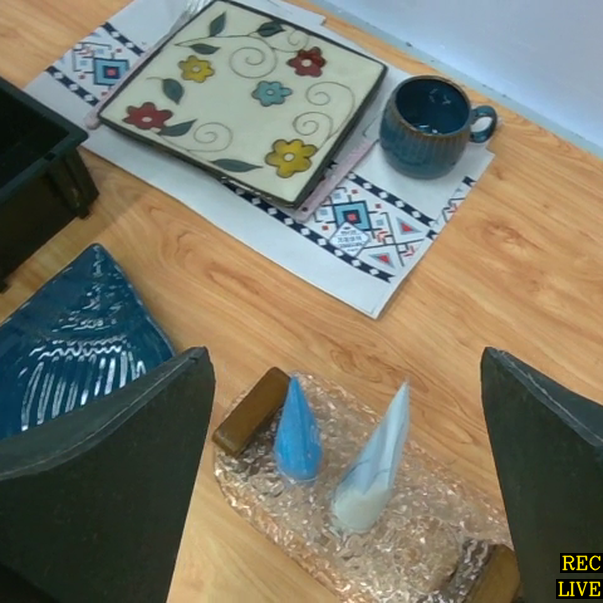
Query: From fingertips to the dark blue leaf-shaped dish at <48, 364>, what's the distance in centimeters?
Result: 31.2 cm
